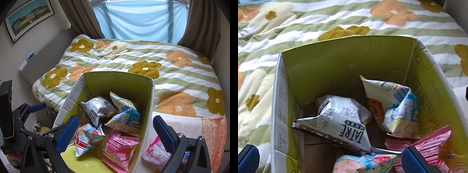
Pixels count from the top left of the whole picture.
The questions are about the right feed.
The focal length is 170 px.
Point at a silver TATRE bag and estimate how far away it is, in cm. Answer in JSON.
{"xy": [344, 125], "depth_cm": 23.6}
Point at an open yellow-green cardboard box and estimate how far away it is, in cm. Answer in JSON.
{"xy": [347, 59], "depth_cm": 30.6}
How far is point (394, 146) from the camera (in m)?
0.270
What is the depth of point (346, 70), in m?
0.322
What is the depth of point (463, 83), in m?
0.606
